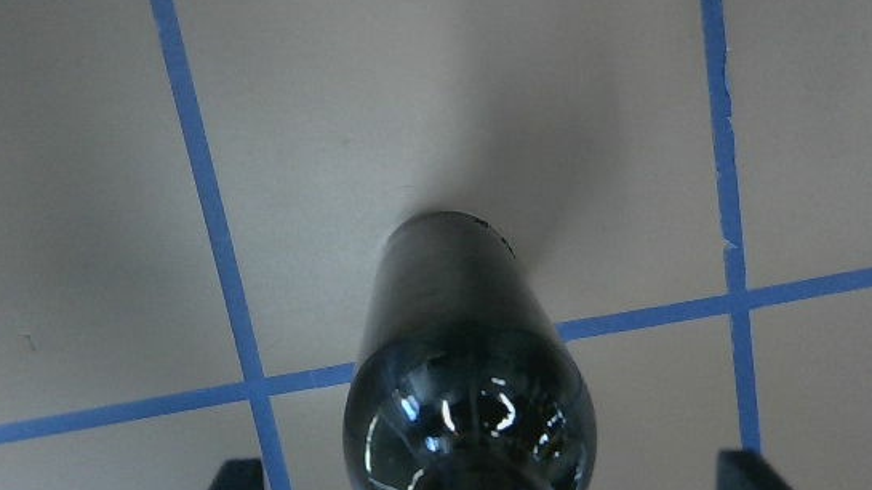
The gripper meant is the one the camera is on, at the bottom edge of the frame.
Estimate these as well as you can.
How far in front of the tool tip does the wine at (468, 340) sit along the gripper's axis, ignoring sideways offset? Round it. roughly 5cm
